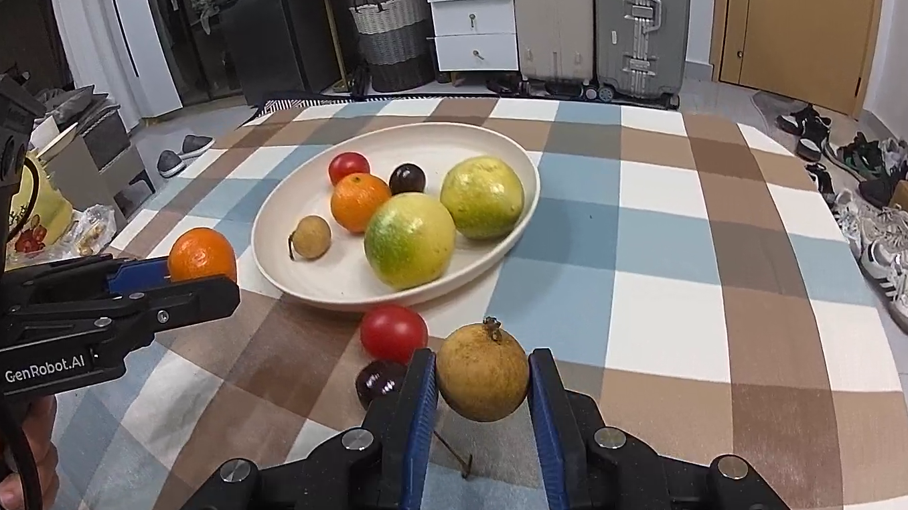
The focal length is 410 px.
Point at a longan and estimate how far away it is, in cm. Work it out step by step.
Position in the image: (483, 373)
Opposite edges: (460, 328), (505, 418)
Span in pixels = sqrt((505 - 460)^2 + (418 - 328)^2) = 101 px
Real span: about 2.8 cm
Distance from the camera = focal length * real span / span in pixels = 410 * 2.8 / 101 = 11.4 cm
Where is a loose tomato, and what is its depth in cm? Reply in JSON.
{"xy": [394, 332], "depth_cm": 18.0}
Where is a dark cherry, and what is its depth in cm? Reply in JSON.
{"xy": [380, 381], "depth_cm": 16.6}
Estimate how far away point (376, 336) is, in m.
0.181
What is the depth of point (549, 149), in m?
0.337
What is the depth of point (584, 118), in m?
0.377
